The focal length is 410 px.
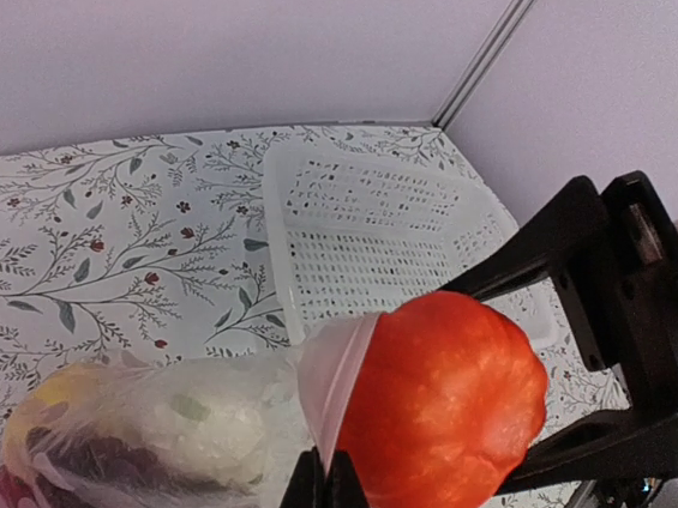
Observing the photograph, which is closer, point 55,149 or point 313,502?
point 313,502

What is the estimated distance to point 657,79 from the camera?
523 mm

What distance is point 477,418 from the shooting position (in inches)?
4.27

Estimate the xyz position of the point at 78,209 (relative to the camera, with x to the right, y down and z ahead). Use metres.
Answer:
(-0.298, -0.053, 0.403)

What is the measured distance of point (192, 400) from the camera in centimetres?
23.8

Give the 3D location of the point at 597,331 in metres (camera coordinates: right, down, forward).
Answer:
(0.111, 0.033, 0.151)

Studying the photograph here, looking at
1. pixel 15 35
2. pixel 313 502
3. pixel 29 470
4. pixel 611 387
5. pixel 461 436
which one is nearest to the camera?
pixel 313 502

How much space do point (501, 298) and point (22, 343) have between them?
55.7cm

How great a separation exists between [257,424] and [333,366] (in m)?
0.165

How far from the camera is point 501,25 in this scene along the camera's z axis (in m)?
0.706

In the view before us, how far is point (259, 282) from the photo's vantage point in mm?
450

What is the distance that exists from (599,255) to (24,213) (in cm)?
51.6

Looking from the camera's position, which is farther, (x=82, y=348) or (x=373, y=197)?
(x=373, y=197)

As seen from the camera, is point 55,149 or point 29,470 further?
point 55,149

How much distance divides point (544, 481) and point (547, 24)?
834 mm

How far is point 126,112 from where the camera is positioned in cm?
47.2

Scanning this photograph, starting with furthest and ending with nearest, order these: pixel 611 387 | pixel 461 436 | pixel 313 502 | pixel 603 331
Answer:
pixel 611 387, pixel 603 331, pixel 461 436, pixel 313 502

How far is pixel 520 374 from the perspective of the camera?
0.117 metres

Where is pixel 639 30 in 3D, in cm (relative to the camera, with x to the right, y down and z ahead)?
(53.7, -39.8, 51.9)

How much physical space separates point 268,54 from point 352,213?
0.844 feet

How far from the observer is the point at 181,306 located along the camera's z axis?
15.56 inches

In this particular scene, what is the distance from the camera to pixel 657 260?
0.120 m

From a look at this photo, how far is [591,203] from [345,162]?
37.6cm
